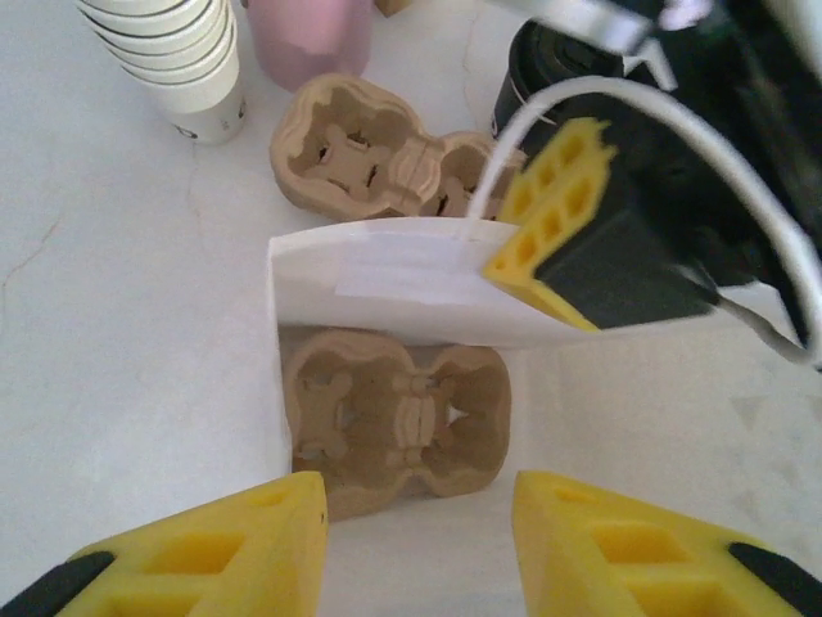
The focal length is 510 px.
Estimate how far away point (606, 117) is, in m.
0.134
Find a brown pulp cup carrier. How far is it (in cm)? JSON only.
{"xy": [396, 418], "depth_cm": 35.1}
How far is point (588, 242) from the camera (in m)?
0.126
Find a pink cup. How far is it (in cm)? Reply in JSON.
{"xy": [312, 34], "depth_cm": 38.3}
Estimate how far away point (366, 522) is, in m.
0.407
